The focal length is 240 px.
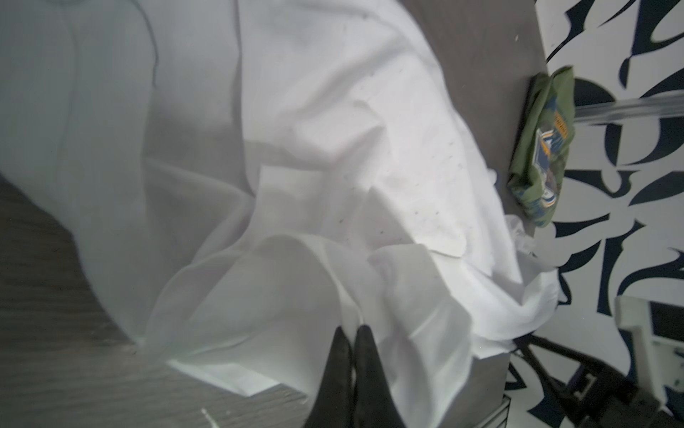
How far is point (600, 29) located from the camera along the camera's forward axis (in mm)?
467

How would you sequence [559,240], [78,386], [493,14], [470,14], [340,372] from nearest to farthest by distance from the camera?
1. [340,372]
2. [78,386]
3. [470,14]
4. [493,14]
5. [559,240]

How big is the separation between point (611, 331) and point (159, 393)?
0.77 metres

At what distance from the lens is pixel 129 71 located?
0.301 feet

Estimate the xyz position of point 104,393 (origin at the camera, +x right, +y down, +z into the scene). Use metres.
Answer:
(-0.100, 0.072, 0.098)

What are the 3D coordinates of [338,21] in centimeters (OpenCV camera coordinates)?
(-0.5, -9.6, 13.3)

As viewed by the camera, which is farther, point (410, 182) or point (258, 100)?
point (410, 182)

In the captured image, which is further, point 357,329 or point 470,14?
point 470,14

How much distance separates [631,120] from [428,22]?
2.268ft

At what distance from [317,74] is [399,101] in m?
0.06

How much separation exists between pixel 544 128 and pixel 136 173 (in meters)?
0.55

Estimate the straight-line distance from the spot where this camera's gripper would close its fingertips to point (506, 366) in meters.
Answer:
0.67

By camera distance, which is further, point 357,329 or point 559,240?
point 559,240

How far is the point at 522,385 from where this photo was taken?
596 millimetres

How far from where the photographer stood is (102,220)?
9.1 cm

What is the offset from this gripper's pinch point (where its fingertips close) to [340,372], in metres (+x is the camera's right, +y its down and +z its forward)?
(-0.001, -0.006, -0.025)

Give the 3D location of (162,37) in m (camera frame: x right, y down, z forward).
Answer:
(-0.075, -0.064, 0.097)

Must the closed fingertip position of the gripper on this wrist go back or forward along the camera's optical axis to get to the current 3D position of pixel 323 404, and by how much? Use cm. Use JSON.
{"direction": "back", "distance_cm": 3.5}

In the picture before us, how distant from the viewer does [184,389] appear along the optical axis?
11.7 centimetres

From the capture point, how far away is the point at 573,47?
514mm

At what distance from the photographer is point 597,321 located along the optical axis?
1.702ft

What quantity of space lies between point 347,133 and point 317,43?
0.05 meters

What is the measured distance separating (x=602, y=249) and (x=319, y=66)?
0.74 m

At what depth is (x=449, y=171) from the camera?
0.632 ft

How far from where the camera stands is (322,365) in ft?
0.33

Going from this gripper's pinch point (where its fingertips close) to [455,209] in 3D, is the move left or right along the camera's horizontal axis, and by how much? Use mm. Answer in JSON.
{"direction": "right", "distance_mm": 96}

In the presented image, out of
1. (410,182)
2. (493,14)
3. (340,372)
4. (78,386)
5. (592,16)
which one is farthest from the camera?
(592,16)
